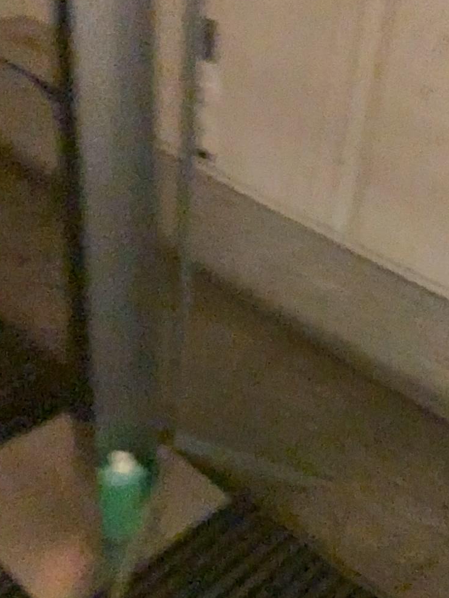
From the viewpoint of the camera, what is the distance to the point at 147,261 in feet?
6.94

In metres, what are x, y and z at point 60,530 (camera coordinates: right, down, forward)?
(-0.28, 0.40, 1.70)

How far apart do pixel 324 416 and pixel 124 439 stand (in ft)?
1.52

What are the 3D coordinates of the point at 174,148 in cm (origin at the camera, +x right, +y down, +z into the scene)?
(-11, -35, 226)

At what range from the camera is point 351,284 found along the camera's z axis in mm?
2066

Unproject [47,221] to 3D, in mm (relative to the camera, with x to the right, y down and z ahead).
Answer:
(-439, -193, 2452)

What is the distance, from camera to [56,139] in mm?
1348

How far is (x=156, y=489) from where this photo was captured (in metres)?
1.81

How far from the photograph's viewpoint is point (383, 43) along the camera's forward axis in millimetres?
1771

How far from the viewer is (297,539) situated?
1.73m

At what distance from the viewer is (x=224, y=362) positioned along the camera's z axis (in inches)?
84.4

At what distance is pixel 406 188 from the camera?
1870 millimetres

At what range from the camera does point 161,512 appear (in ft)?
5.81
